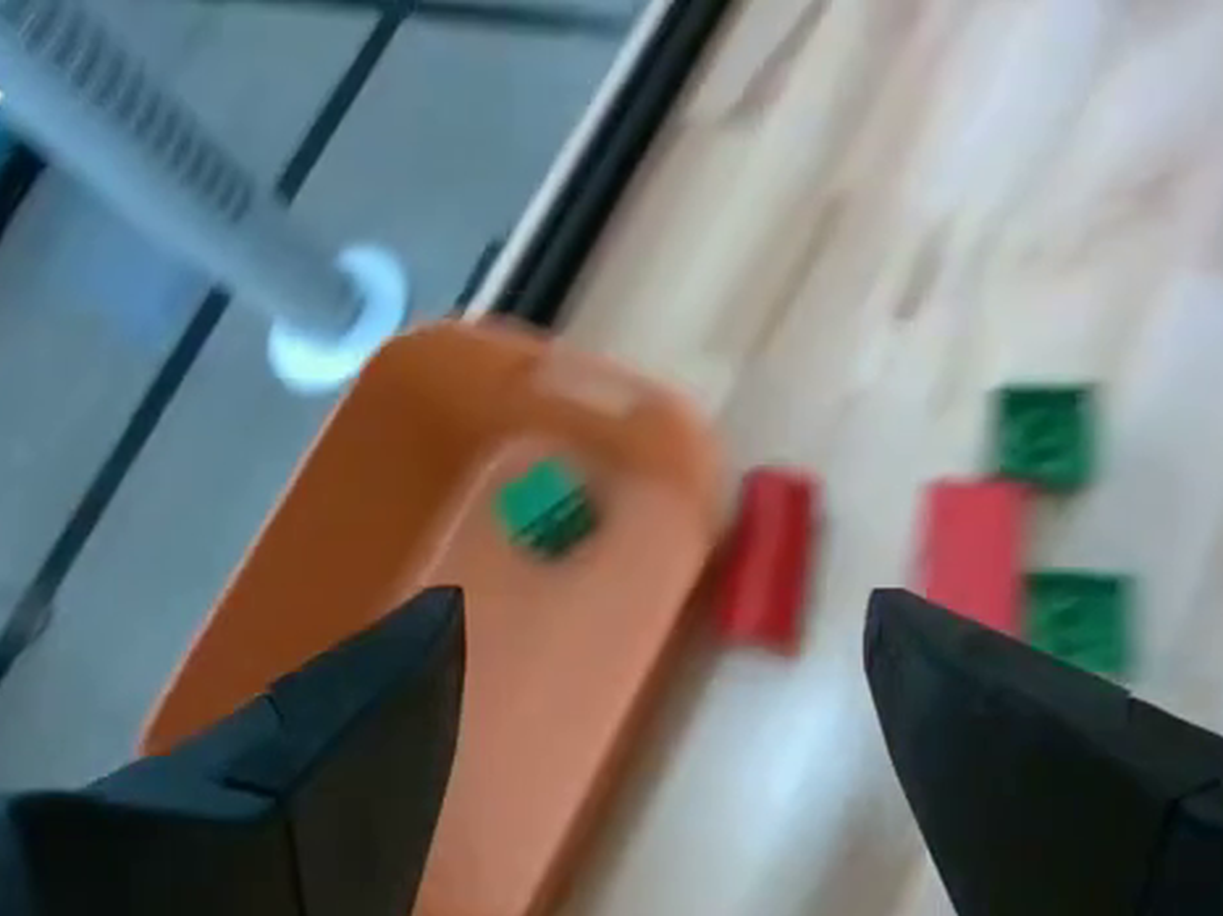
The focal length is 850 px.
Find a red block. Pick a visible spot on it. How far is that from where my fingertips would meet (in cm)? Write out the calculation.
Where the fingertips would meet: pixel (676, 629), depth ≈ 11.0 cm
Red block: pixel (972, 510), depth ≈ 27.5 cm
Forward = object depth − fingertip depth = 27.5 − 11.0 = 16.5 cm
Right of the fingertips ≈ 11.1 cm
Down from the fingertips ≈ -0.9 cm
Distance = √(forward² + right² + down²) = √(16.5² + 11.1² + (-0.9)²) = 19.9 cm
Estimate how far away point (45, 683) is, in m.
1.59
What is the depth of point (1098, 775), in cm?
6.5
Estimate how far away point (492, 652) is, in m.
0.34
